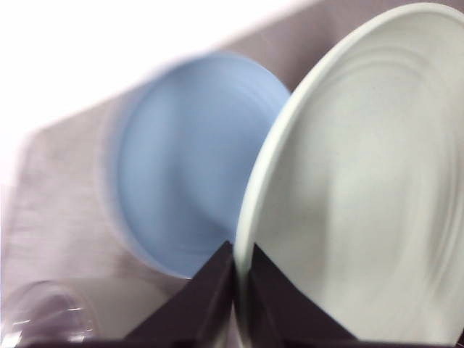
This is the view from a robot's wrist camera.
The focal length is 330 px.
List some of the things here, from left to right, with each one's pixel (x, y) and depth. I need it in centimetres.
- clear glass cup: [153, 295], 39.3 cm
- blue bowl: [184, 153], 29.5 cm

